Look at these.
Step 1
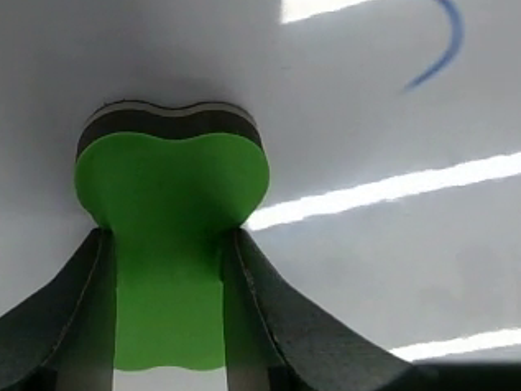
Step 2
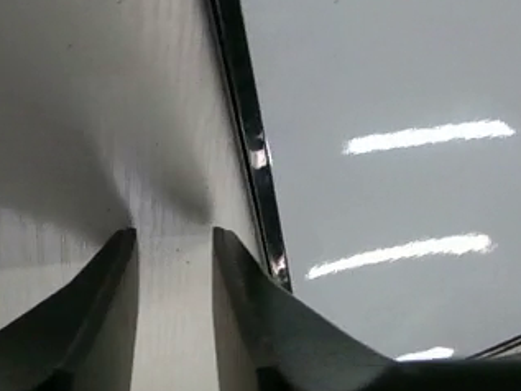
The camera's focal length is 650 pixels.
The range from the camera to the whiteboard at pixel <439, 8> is 14.3cm.
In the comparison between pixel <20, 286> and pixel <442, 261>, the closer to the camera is pixel <20, 286>.
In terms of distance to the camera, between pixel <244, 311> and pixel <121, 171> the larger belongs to pixel <121, 171>.
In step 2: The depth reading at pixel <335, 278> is 18.5cm.
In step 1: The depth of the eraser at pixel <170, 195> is 14.0cm.
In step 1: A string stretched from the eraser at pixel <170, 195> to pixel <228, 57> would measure 3.3cm.
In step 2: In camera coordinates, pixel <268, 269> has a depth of 16.8cm.
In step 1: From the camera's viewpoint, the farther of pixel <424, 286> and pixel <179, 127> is pixel <424, 286>.
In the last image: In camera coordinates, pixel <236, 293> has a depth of 10.3cm.
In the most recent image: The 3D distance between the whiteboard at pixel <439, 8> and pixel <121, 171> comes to 7.8cm.
